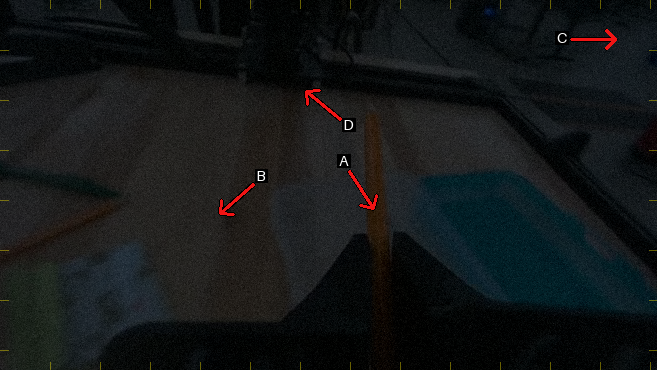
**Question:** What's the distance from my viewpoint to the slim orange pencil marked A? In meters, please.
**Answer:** 0.106

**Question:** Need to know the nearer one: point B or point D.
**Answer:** point B

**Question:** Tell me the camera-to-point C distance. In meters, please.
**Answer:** 3.709

